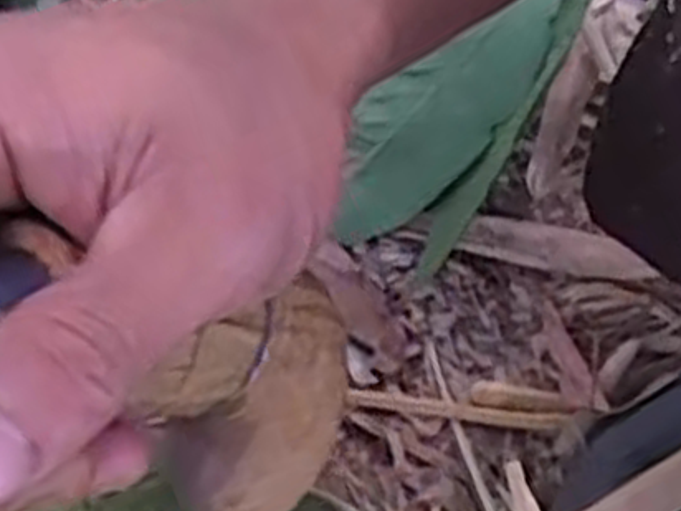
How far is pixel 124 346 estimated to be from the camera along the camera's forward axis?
19.3cm

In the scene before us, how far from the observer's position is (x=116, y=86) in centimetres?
20.2

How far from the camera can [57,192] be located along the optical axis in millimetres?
203

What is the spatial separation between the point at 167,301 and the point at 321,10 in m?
0.079

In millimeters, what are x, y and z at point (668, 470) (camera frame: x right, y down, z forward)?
(137, 90, 515)

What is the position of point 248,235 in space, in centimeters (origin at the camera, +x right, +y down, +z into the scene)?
(-1.6, -0.3, 21.3)

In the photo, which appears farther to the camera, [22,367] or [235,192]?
[235,192]

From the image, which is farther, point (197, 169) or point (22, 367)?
point (197, 169)

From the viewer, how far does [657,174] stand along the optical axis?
1.104 feet

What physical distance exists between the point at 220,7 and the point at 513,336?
381mm

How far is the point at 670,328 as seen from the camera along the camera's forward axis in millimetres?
590

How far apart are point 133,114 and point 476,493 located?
376 mm

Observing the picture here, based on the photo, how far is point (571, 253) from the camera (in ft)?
1.955

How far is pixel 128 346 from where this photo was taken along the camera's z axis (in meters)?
0.193

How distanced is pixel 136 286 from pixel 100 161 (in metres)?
0.023

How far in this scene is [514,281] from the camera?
0.595 m

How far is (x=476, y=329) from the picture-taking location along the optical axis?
0.587m

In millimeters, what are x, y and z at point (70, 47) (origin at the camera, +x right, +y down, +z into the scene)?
(-44, -34, 200)

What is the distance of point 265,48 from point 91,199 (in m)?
0.044

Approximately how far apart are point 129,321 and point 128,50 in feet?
0.150
